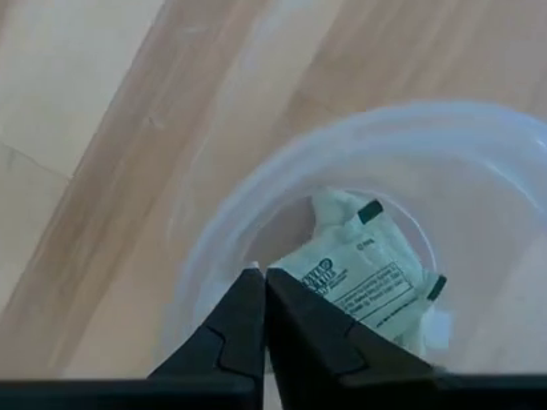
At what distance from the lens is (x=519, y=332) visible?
15.9cm

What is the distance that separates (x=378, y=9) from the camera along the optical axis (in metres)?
0.14

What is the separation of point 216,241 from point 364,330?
71mm

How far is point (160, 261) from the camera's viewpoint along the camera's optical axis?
5.25 inches

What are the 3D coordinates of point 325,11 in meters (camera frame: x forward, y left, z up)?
(0.132, -0.015, 0.058)

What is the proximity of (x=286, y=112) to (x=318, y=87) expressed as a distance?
12mm

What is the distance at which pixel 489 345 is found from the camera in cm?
15.8

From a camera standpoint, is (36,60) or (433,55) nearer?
(36,60)

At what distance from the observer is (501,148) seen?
5.83 inches

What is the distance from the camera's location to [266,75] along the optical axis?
0.430ft

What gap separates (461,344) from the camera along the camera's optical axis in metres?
0.16

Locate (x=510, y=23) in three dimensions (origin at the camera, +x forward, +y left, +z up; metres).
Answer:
(0.143, -0.073, 0.056)

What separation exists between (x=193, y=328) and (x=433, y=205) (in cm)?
8.7

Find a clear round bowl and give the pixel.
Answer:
(537,177)

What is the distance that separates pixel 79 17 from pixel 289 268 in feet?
0.31

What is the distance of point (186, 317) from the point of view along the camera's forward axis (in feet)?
0.45
